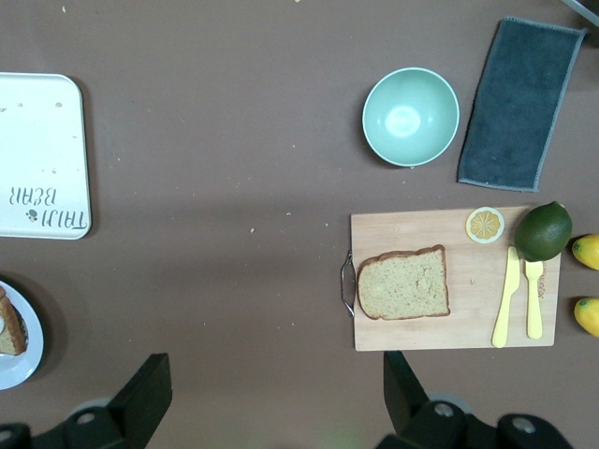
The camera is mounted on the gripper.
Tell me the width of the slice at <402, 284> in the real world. 5.5 in
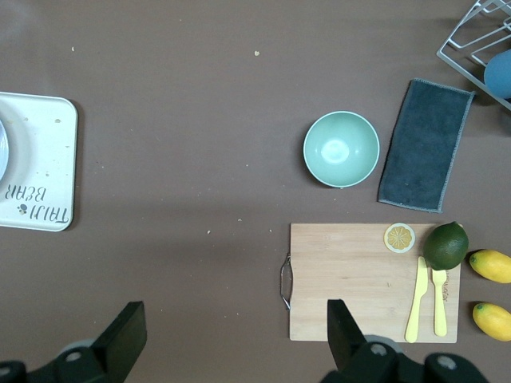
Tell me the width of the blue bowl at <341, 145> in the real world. 5.2 in
